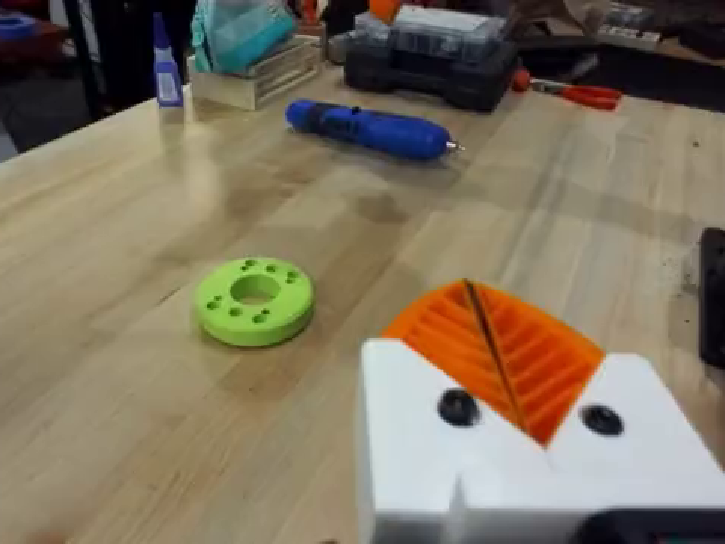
Say the depth of the surface at 521,71. Answer in millimetres. Format: JSON
Answer: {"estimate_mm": 883}
If you stretched a string from the surface at 722,313 straight to the surface at 521,71, how long would it be (millimetres)? Format: JSON
Answer: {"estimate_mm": 555}
For this image, is the camera closer to the surface at 384,127 or not, when compared with the surface at 5,408? Format: JSON
Answer: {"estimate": false}
Where along the depth axis is the surface at 177,284, counting from the camera (millimetres)? Format: JSON
Answer: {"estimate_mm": 447}
Work out how far the surface at 722,313 is from the camera's viewpoint. Answer in millimetres. Format: JSON
Answer: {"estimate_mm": 453}
